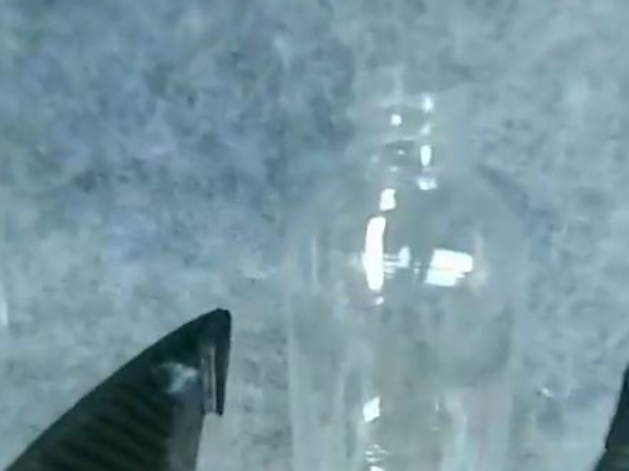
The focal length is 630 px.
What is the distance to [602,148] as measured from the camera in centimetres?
12.4

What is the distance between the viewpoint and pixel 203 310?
0.458 ft

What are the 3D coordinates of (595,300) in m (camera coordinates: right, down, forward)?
(0.059, 0.014, 0.137)

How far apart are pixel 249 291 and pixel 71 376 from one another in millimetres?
49

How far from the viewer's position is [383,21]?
0.11 m

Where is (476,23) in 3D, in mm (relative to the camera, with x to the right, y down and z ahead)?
(29, -38, 113)

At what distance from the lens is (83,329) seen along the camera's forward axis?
0.14 m

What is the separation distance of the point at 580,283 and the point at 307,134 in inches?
2.58

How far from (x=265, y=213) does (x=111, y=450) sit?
0.186 ft

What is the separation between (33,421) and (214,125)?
88mm

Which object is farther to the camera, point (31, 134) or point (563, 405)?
point (563, 405)

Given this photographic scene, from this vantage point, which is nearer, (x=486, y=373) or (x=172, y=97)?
(x=172, y=97)

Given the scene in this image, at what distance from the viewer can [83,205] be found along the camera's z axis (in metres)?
0.13

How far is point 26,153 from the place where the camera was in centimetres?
12.4

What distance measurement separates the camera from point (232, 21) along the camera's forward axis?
0.11 meters

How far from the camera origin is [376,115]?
121mm

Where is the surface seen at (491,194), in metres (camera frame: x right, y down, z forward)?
(0.035, -0.008, 0.128)

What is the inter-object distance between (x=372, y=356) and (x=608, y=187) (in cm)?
5.8

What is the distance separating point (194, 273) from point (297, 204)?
27 millimetres

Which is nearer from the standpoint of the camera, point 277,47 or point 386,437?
point 277,47

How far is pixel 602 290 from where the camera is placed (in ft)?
0.45
